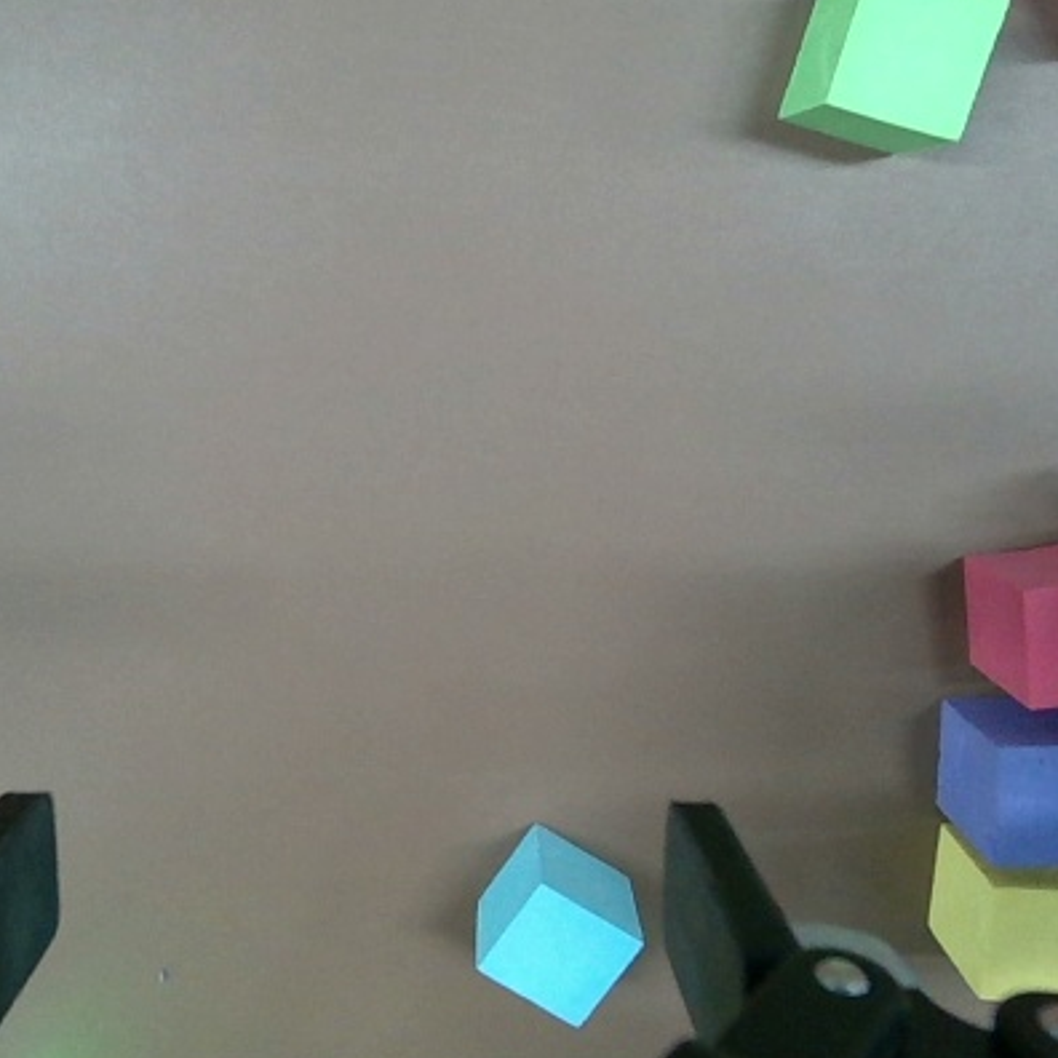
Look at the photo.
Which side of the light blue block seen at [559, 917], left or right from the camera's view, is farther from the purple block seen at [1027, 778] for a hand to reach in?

Left.

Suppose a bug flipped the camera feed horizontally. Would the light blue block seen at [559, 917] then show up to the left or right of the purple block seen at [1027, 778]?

Right.

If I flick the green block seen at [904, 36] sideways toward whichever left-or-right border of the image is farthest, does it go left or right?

Left.

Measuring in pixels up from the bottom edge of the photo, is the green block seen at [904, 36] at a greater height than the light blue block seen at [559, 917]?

Yes.

